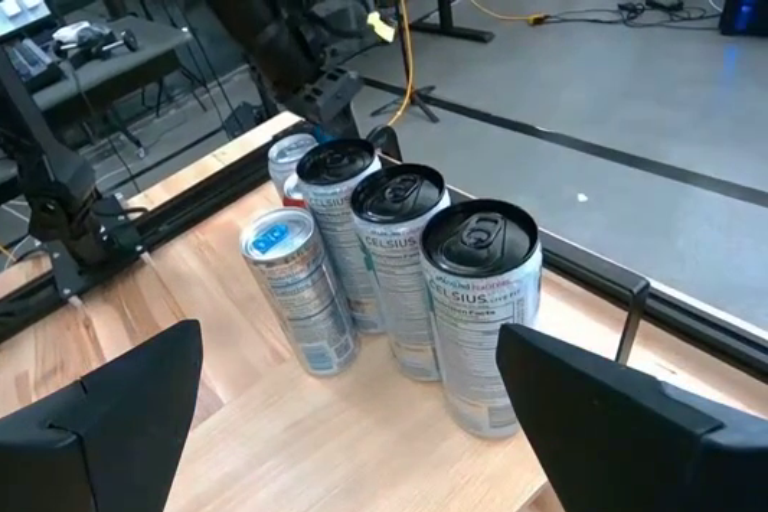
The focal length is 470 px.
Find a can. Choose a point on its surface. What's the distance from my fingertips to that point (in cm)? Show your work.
Where the fingertips would meet: pixel (362, 339), depth: about 10.9 cm
Can: pixel (483, 251), depth: about 21.6 cm
Forward = object depth - fingertip depth = 21.6 - 10.9 = 10.7 cm
Right of the fingertips: about 6.6 cm
Down from the fingertips: about -2.2 cm
Straight-line distance = sqrt(forward^2 + right^2 + down^2) = sqrt(10.7^2 + 6.6^2 + (-2.2)^2) = 12.8 cm
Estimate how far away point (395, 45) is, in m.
3.189
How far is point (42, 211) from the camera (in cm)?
55.4
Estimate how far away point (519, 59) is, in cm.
261.2
